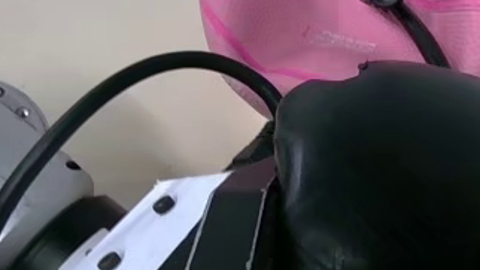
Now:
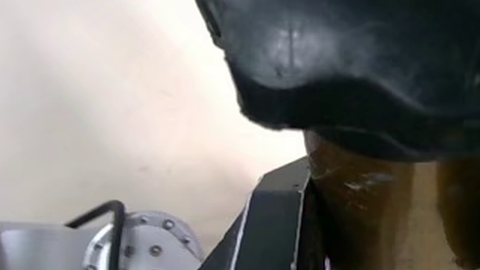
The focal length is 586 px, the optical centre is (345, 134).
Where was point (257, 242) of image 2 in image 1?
on the gripper
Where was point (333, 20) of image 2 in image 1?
moved
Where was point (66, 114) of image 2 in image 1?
out of view
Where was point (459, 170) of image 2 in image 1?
on the gripper
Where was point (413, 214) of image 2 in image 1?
moved
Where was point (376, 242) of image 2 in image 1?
on the gripper
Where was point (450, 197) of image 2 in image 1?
on the gripper
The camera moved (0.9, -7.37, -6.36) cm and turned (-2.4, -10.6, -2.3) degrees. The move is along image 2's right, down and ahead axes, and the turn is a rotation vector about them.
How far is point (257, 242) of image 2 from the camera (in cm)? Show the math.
In image 1: it moves with the camera, so can't triangulate
Depth ≈ 6.8 cm
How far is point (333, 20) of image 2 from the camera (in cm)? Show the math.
In image 1: it moved, so can't triangulate
Depth ≈ 5.8 cm
